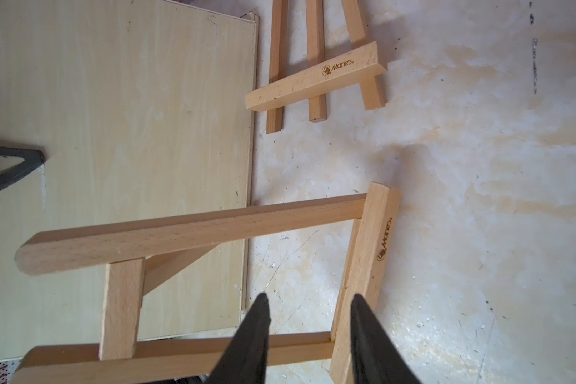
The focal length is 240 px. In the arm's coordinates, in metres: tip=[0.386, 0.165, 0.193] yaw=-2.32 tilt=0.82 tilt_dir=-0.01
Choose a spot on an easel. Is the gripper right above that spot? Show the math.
Easel: pixel (121, 360)
Going straight down, the gripper lands at: (411, 244)
Gap right in the image ≈ -0.129 m
Gap up in the image ≈ -0.053 m
Image right, in the arm's axes = (cos(yaw), sin(yaw)) = (cos(-2.32), sin(-2.32)) = (-0.681, -0.732)
Image up, in the arm's axes = (-sin(yaw), cos(yaw)) = (0.732, -0.681)
Move = gap right × image right + gap up × image up = -0.129 × (-0.681, -0.732) + (-0.053) × (0.732, -0.681) = (0.049, 0.131) m
New position = tip + move = (0.386, 0.165) + (0.049, 0.131) = (0.435, 0.296) m
Distance to move = √(0.049² + 0.131²) = 0.140 m
Lined up (within 0.02 m)? 0.140 ≥ 0.02, so no
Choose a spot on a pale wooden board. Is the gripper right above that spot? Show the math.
Pale wooden board: pixel (124, 76)
Going straight down, the gripper lands at: (411, 244)
Gap right in the image ≈ -0.313 m
Gap up in the image ≈ 0.191 m
Image right, in the arm's axes = (cos(yaw), sin(yaw)) = (cos(-2.32), sin(-2.32)) = (-0.681, -0.732)
Image up, in the arm's axes = (-sin(yaw), cos(yaw)) = (0.732, -0.681)
Move = gap right × image right + gap up × image up = -0.313 × (-0.681, -0.732) + 0.191 × (0.732, -0.681) = (0.353, 0.099) m
New position = tip + move = (0.386, 0.165) + (0.353, 0.099) = (0.739, 0.264) m
Distance to move = √(0.353² + 0.099²) = 0.367 m
Lined up (within 0.02 m)? 0.367 ≥ 0.02, so no
